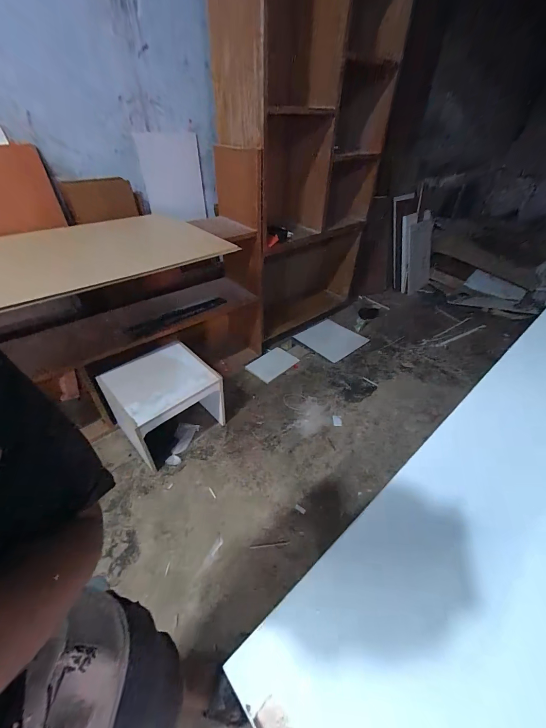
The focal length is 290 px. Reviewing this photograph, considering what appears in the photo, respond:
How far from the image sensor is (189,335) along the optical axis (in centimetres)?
196.5

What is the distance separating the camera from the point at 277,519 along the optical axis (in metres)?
1.274

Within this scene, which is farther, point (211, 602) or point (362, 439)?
point (362, 439)

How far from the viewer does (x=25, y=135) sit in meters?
1.326

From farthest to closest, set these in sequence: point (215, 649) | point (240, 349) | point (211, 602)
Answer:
1. point (240, 349)
2. point (211, 602)
3. point (215, 649)

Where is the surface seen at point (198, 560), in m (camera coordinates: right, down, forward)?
(-0.287, 0.753, 1.127)

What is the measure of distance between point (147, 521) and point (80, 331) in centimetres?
97.1

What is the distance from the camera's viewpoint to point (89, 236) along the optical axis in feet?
4.928

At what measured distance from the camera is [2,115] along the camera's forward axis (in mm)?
1265

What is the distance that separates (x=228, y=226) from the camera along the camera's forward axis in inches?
62.95

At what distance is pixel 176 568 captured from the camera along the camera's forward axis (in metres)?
1.103

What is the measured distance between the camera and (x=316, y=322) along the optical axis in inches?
93.84

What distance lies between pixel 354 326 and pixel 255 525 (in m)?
1.694

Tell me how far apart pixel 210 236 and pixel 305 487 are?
128.6cm

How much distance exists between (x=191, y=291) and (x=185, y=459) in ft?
3.140

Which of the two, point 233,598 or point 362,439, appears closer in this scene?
point 233,598

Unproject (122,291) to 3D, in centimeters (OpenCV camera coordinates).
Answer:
(-87.6, -42.2, 170.4)

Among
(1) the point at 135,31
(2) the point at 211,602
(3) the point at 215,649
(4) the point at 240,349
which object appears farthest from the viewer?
(4) the point at 240,349

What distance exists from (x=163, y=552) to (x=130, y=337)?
97.3 centimetres

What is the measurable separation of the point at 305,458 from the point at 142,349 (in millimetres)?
993

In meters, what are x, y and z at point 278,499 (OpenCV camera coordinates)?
(0.023, 0.616, 1.330)

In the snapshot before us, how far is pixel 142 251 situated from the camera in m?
1.524

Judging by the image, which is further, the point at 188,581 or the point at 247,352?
the point at 247,352
